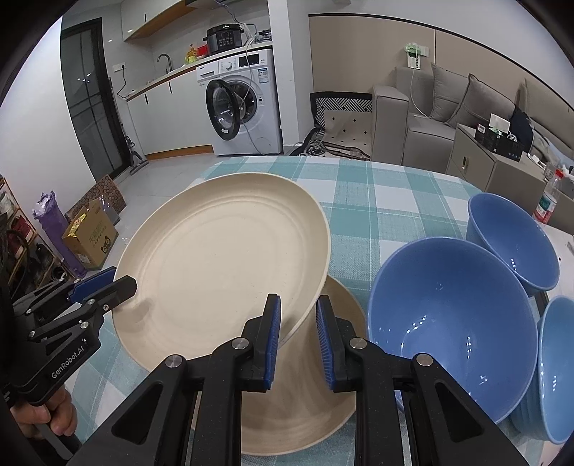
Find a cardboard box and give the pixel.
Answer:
(92,237)

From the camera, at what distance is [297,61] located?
43.10 inches

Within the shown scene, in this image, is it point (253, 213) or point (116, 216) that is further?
point (116, 216)

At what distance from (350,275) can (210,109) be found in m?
1.671

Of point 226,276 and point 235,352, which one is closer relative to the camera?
point 235,352

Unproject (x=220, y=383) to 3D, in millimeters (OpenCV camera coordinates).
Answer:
(-24, 42, 56)

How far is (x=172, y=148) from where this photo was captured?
1867 mm

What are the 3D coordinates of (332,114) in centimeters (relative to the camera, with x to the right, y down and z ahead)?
(31.3, -119.8, 169.1)

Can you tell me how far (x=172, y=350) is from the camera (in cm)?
12.9

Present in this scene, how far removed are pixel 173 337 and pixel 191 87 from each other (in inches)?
78.60

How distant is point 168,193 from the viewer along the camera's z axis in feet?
4.539

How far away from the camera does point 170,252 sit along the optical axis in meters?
0.190

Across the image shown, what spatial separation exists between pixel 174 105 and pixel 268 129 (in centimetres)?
102.4

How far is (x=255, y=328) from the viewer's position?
93mm

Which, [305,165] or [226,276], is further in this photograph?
[305,165]

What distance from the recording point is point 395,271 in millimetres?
163

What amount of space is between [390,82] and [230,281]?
1982 millimetres

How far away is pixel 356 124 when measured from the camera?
170.0 centimetres
